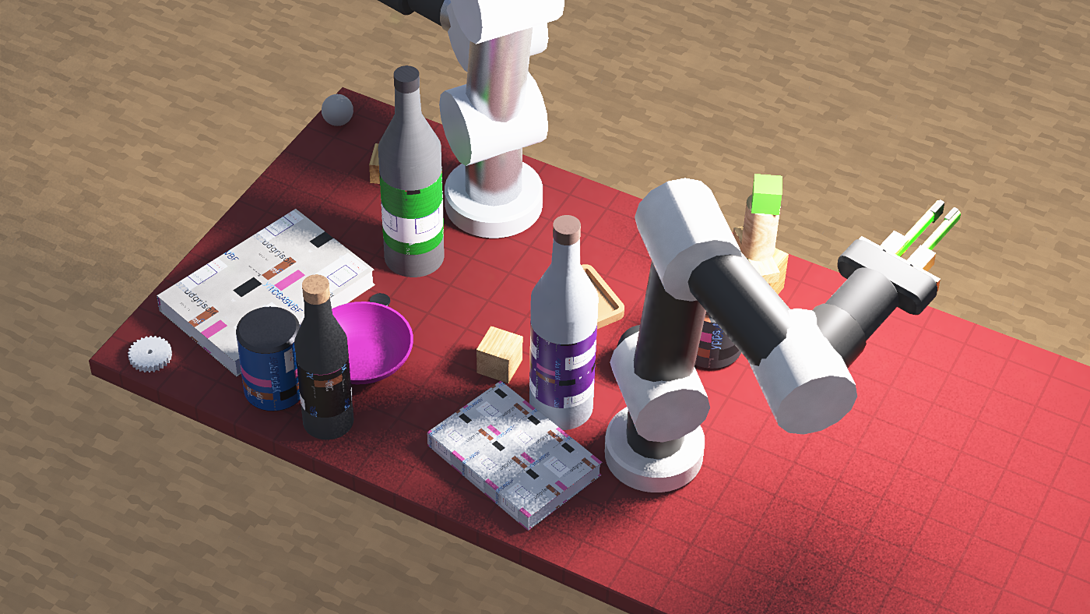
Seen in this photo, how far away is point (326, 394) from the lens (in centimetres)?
236.0

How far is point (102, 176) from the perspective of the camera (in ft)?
13.077

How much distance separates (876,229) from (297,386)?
176.2 cm

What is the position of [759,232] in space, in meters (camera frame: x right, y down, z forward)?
(0.258, -0.089, 2.487)

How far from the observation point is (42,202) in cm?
393.4

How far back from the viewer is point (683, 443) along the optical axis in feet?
7.799

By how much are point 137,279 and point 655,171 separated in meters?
1.012

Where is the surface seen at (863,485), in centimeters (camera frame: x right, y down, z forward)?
(36.8, 20.6, 238.3)

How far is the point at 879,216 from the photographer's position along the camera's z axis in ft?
12.937

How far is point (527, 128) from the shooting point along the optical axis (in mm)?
2554

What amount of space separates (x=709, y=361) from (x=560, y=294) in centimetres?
28.2

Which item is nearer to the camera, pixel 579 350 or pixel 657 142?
pixel 579 350

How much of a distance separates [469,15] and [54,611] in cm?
140.7

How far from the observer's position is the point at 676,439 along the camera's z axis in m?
2.319

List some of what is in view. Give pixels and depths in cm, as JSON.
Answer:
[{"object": "bottle", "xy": [323, 365], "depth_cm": 232.3}, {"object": "cylinder", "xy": [758, 234], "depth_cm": 248.9}]

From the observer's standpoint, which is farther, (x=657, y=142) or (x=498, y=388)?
(x=657, y=142)

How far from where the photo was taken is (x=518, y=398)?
2.435 metres

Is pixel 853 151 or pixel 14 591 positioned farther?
pixel 853 151
